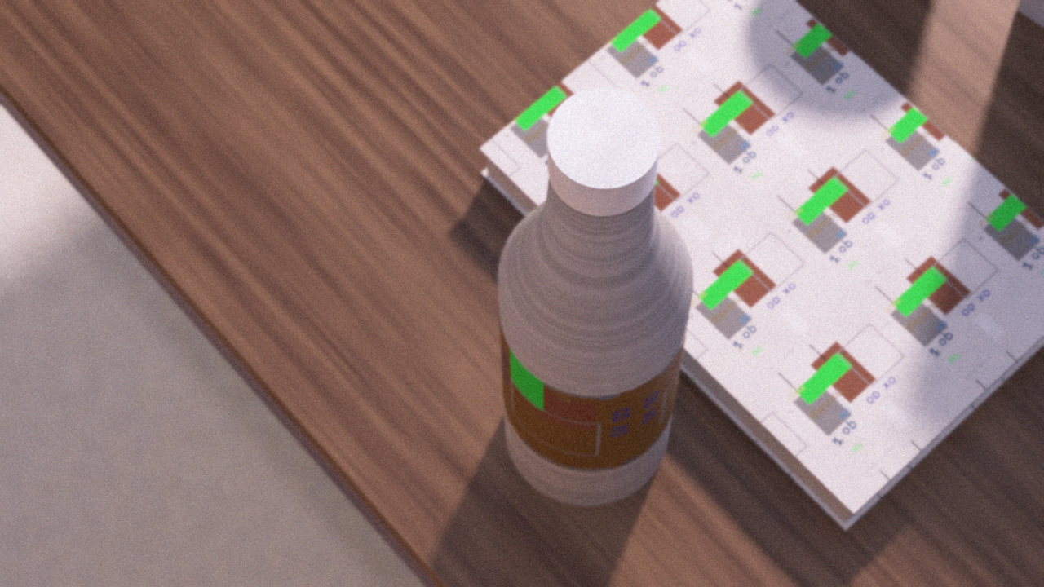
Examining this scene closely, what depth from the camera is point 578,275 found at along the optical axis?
58.9 cm

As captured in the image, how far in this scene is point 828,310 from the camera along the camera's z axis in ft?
2.464

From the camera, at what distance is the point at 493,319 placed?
774 mm

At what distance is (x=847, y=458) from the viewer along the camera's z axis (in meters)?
0.729

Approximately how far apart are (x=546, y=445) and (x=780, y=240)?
131mm

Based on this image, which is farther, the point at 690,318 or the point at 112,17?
the point at 112,17

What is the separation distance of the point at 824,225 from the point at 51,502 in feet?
2.666

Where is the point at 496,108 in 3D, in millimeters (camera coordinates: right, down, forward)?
(-10, -72, 809)

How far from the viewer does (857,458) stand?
0.729 meters

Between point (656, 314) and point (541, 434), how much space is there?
0.309ft

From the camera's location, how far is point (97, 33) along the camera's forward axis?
824 millimetres

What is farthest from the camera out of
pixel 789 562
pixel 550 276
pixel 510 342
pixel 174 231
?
pixel 174 231

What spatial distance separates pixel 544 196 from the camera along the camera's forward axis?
770mm

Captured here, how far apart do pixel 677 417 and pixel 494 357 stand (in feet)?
0.234

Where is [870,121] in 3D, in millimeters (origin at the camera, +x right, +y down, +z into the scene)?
(132, -65, 781)

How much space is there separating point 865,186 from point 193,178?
0.844 ft

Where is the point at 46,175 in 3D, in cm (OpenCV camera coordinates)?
(-35.2, -8.7, 152.7)

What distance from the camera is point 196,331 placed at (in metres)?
1.477

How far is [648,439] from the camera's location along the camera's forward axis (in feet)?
2.293

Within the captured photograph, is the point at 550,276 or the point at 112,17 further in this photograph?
the point at 112,17

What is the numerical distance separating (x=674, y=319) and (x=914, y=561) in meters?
0.174

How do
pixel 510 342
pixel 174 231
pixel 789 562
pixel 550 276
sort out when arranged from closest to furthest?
pixel 550 276, pixel 510 342, pixel 789 562, pixel 174 231

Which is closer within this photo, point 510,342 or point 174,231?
point 510,342
